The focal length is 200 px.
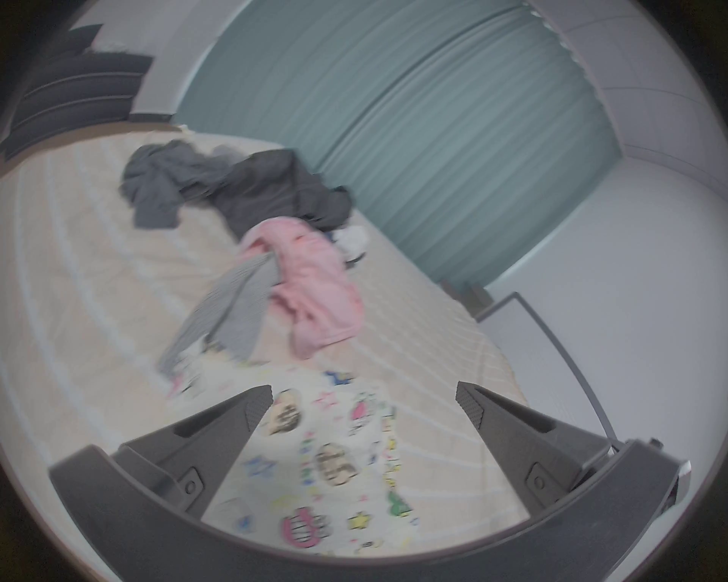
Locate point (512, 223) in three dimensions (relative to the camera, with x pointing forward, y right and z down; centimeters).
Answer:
(134.9, 124.3, -56.6)

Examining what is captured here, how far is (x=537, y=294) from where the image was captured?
1.20 metres

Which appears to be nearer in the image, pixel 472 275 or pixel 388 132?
pixel 388 132

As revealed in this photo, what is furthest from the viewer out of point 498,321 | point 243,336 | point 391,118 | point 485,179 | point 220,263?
point 498,321

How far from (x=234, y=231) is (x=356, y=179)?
1.20 m

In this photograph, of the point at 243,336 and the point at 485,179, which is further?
the point at 485,179

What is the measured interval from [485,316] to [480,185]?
1054 mm

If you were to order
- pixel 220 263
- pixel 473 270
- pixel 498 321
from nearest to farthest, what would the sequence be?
1. pixel 220 263
2. pixel 498 321
3. pixel 473 270

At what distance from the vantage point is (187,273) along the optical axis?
221 millimetres

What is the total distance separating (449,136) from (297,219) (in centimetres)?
140.2

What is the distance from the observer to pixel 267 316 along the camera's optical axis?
0.28m

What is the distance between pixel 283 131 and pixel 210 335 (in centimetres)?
156.4

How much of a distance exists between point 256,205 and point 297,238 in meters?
0.13

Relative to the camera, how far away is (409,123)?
41.33 inches

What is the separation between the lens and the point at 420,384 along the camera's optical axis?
45.1cm

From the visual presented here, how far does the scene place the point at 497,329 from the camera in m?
1.32

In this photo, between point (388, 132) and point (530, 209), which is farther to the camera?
point (530, 209)

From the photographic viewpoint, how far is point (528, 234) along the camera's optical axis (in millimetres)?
1379

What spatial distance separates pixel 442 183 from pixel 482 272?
888 millimetres

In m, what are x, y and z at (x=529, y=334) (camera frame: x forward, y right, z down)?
(1.080, 1.139, 0.296)

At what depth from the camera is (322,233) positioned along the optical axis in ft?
1.19

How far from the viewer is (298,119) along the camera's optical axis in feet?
3.47

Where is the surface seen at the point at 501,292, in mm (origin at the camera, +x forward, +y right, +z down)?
(1508, 1216, 12)
